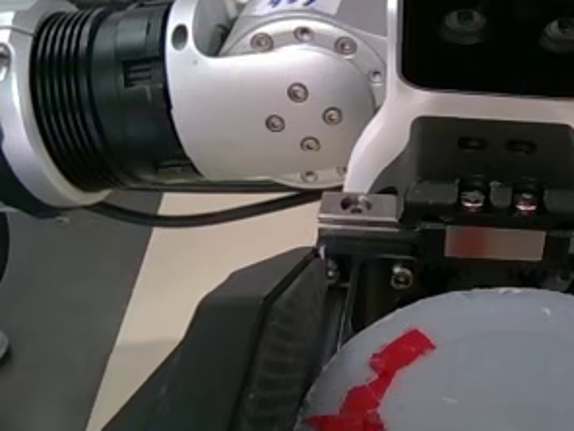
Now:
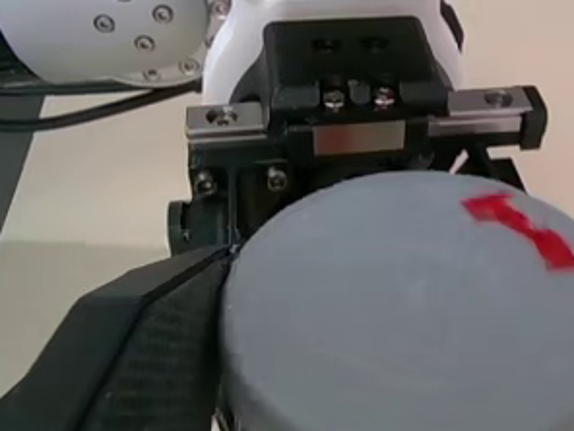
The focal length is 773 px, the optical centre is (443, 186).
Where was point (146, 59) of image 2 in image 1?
[308, 160]
